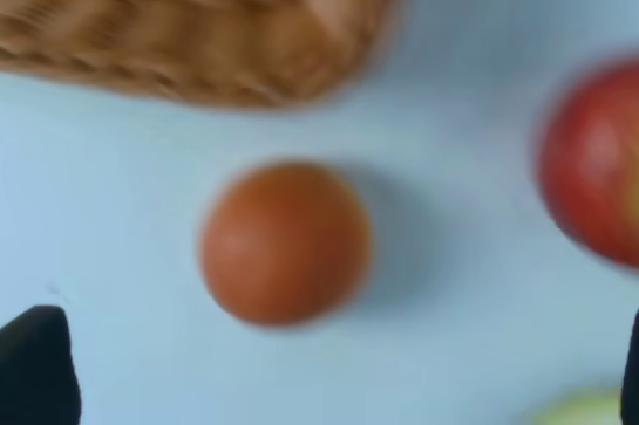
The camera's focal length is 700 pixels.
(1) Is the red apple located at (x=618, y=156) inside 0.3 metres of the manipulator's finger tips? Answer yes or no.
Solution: Yes.
